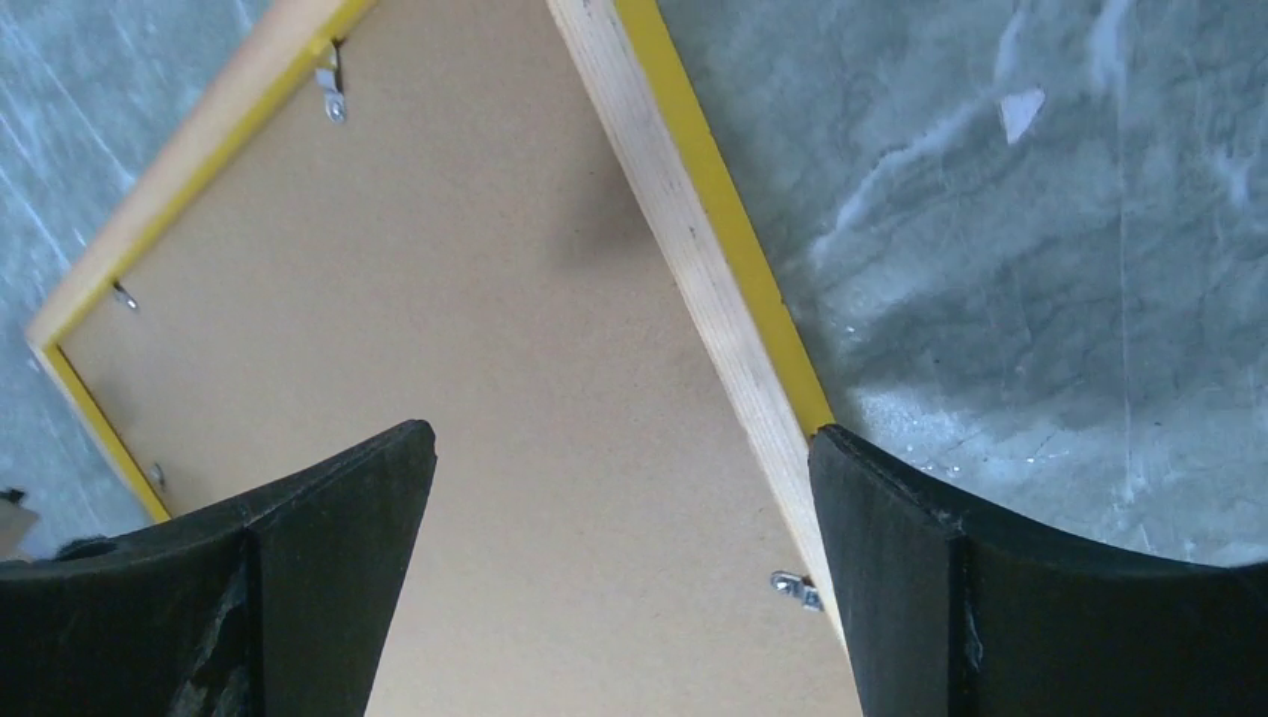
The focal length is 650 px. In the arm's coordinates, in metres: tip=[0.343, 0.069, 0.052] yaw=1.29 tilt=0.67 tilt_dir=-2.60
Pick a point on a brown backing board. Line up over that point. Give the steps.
Brown backing board: pixel (407, 272)
Spot straight below the gripper: (693, 374)
Gap right in the picture ≈ -0.105 m
Gap up in the picture ≈ 0.013 m
Picture right, in the arm's axes = (cos(yaw), sin(yaw)) = (cos(1.29), sin(1.29)) = (0.277, 0.961)
Picture up, in the arm's axes = (-sin(yaw), cos(yaw)) = (-0.961, 0.277)
Move = gap right × picture right + gap up × picture up = -0.105 × (0.277, 0.961) + 0.013 × (-0.961, 0.277) = (-0.042, -0.097) m
New position = tip + move = (0.343, 0.069) + (-0.042, -0.097) = (0.301, -0.028) m
Length of the move = √((-0.042)² + (-0.097)²) = 0.106 m
Lined up to begin with (within 0.02 m)? 0.106 ≥ 0.02, so no
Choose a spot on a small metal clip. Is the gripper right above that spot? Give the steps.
Small metal clip: pixel (794, 586)
Spot straight below the gripper: (693, 374)
Gap right in the picture ≈ 0.034 m
Gap up in the picture ≈ -0.062 m
Picture right, in the arm's axes = (cos(yaw), sin(yaw)) = (cos(1.29), sin(1.29)) = (0.277, 0.961)
Picture up, in the arm's axes = (-sin(yaw), cos(yaw)) = (-0.961, 0.277)
Move = gap right × picture right + gap up × picture up = 0.034 × (0.277, 0.961) + (-0.062) × (-0.961, 0.277) = (0.069, 0.015) m
New position = tip + move = (0.343, 0.069) + (0.069, 0.015) = (0.412, 0.084) m
Length of the move = √(0.069² + 0.015²) = 0.071 m
Lined up (within 0.02 m)? 0.071 ≥ 0.02, so no
